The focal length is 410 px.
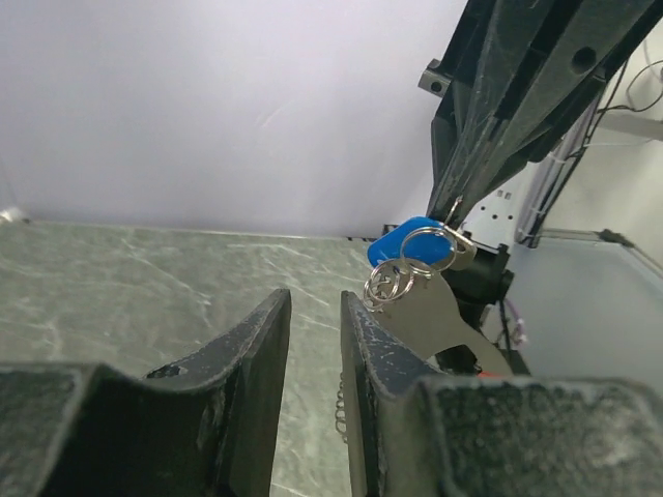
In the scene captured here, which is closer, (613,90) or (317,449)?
(317,449)

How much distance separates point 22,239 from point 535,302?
0.859 m

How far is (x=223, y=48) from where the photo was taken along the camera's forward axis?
63.4 cm

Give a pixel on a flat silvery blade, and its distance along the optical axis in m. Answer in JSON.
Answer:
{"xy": [435, 316], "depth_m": 0.185}

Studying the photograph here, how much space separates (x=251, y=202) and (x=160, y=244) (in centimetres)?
18.6

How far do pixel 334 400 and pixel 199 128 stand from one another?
504 mm

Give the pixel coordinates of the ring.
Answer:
[414, 264]

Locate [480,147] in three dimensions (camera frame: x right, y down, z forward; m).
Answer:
(0.058, -0.041, 0.158)

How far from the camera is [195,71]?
2.131 feet

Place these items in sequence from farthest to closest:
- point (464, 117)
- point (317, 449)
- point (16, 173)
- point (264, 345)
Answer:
point (16, 173) → point (317, 449) → point (464, 117) → point (264, 345)

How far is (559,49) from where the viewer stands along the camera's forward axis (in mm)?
148

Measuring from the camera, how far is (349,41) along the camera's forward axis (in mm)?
642

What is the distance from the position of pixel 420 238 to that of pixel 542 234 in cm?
86.1

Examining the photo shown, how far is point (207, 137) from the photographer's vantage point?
708 millimetres

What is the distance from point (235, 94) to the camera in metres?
0.673

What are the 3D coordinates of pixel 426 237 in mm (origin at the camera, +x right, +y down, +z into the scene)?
(39, -6, 164)

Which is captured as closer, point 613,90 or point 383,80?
point 383,80

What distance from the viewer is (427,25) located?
637 mm

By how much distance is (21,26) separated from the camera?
598 mm
